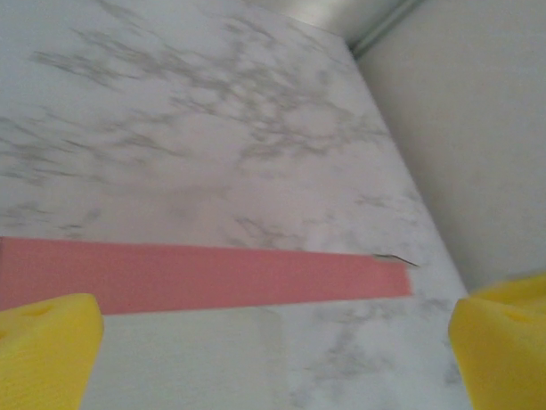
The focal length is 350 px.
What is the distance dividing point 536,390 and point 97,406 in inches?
9.25

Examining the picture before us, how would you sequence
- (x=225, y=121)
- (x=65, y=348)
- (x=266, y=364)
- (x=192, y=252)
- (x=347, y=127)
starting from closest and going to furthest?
(x=65, y=348) < (x=192, y=252) < (x=266, y=364) < (x=225, y=121) < (x=347, y=127)

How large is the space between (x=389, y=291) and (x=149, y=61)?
0.315 metres

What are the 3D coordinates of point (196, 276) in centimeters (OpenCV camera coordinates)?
(-3.1, 2.9, 14.1)

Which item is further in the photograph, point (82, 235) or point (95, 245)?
point (82, 235)

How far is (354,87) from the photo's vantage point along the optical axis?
0.641 metres

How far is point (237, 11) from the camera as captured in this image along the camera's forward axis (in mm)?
497

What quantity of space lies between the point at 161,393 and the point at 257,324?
0.098m

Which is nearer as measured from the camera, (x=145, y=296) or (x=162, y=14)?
(x=145, y=296)

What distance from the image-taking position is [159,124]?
33.1 centimetres

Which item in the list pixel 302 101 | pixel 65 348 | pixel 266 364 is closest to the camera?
pixel 65 348

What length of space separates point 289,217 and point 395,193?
0.844 feet

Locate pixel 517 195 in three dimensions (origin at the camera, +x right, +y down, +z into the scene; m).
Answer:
(0.404, -0.015, 0.570)

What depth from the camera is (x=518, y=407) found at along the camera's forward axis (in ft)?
0.228

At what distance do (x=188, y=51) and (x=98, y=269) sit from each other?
1.125ft

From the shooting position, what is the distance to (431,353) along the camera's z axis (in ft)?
1.489

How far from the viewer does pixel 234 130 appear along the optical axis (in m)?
0.393

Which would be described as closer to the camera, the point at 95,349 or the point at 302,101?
the point at 95,349

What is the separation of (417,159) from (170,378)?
1.949 ft

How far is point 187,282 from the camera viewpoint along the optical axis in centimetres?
13.8

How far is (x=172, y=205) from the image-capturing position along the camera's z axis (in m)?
0.305

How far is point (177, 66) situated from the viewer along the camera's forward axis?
0.377 m

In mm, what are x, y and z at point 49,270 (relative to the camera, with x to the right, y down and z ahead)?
(-74, 22, 114)
